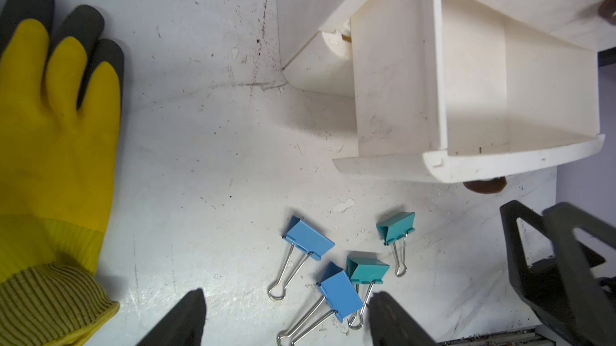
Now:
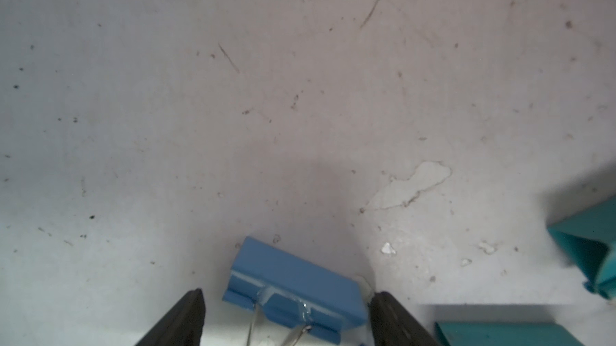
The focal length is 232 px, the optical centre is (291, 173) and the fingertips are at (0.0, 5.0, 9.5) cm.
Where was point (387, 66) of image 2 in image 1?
[343, 166]
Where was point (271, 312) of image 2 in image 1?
[301, 243]
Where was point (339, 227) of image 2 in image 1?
[323, 217]
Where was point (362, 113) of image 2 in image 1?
[334, 179]
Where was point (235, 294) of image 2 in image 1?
[287, 236]
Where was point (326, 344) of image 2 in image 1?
[315, 261]
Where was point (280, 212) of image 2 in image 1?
[305, 207]
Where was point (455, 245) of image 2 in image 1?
[354, 228]
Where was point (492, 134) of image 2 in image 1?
[365, 193]
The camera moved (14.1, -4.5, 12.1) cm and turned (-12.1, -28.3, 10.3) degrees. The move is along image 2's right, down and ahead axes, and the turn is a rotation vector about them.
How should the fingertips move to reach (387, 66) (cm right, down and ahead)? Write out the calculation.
In image 1: (343, 166)
Lens distortion: small
Without the rotation = (343, 166) rotated by (12.1, 28.3, -10.3) degrees = (489, 80)
Shift in x = 489 - 387 = 102 px
Pixels from centre = 489 - 291 = 198 px
Depth = (focal length · move right - pixels from centre · move ahead) / shift = (232 · 14.1 - 198 · 12.1) / 102 = (3271.2 - 2395.8) / 102 = 875.4 / 102 = 8.6 cm
Right of the camera ≈ 3.5 cm
Down from the camera ≈ -3.7 cm
From the fingertips = (right, down, depth) - fingertips = (3.5, -3.7, 8.6) - (0.0, 5.0, 9.5) = (3.5, -8.7, -0.9) cm
Is that point where the fingertips would close? no
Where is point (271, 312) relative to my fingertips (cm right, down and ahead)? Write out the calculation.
In image 1: (301, 243)
Lens distortion: small
Without the rotation = (301, 243) rotated by (12.1, 28.3, -10.3) degrees = (436, 184)
Shift in x = 436 - 271 = 165 px
Pixels from centre = 436 - 291 = 145 px
Depth = (focal length · move right - pixels from centre · move ahead) / shift = (232 · 14.1 - 145 · 12.1) / 165 = (3271.2 - 1754.5) / 165 = 1516.7 / 165 = 9.2 cm
Right of the camera ≈ -0.8 cm
Down from the camera ≈ 5.2 cm
From the fingertips = (right, down, depth) - fingertips = (-0.8, 5.2, 9.2) - (0.0, 5.0, 9.5) = (-0.8, 0.2, -0.3) cm
Is that point where the fingertips would close? yes
